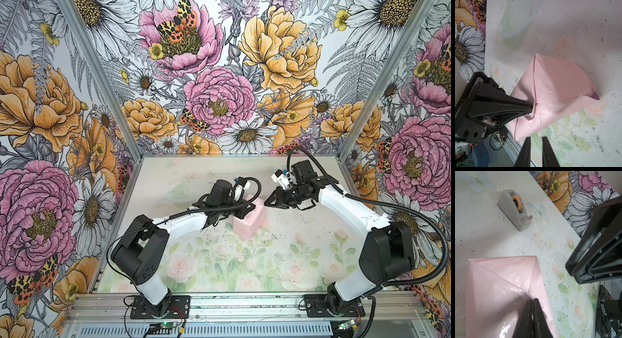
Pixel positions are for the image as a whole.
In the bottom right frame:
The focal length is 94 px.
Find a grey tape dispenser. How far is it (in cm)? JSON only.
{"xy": [514, 210], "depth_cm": 28.4}
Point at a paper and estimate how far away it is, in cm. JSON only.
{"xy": [496, 281], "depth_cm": 8.8}
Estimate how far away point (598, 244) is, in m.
0.086
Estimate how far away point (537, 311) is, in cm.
7.5
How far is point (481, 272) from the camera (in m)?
0.085
